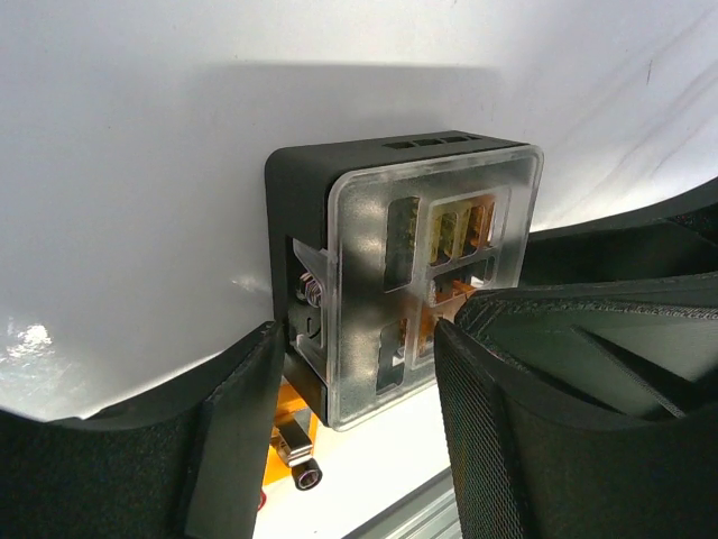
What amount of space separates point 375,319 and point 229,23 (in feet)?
0.297

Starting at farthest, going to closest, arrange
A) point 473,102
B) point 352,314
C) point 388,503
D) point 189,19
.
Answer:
1. point 388,503
2. point 473,102
3. point 352,314
4. point 189,19

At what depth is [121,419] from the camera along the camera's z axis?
66 mm

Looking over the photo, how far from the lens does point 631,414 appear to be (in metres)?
0.141

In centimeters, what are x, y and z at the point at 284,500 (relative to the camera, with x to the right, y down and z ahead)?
(-3.5, 10.7, 20.4)

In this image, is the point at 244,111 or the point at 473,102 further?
the point at 473,102

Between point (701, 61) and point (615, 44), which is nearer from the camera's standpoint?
point (615, 44)

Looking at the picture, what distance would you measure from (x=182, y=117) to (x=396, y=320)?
8.6cm

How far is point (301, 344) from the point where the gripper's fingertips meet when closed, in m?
0.015

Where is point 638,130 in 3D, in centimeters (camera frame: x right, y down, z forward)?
(17.2, -8.6, 26.7)

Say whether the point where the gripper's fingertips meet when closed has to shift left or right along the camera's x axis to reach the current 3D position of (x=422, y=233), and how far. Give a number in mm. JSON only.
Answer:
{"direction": "right", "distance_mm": 26}

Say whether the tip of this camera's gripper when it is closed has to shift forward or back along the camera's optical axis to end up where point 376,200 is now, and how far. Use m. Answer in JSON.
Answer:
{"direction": "back", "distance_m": 0.031}

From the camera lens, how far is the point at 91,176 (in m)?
0.106

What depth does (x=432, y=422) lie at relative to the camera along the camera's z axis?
258mm

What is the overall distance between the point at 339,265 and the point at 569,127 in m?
0.168

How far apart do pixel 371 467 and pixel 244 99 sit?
0.646 feet

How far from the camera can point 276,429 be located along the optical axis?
16.0 cm

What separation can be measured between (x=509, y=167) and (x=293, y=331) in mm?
91

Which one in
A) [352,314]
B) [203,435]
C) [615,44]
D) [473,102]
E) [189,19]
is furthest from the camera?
[615,44]

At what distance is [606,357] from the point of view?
0.441ft

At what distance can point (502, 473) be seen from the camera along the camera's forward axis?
76 mm

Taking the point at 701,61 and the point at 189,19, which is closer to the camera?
the point at 189,19

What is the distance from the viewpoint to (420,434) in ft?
0.836

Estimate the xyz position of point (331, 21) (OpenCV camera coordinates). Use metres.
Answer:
(-0.008, -0.073, 0.127)

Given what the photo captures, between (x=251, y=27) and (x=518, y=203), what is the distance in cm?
10.5

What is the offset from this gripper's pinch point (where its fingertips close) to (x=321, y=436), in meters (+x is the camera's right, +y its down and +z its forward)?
(-0.011, 0.058, 0.051)

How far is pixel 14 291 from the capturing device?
0.106 metres
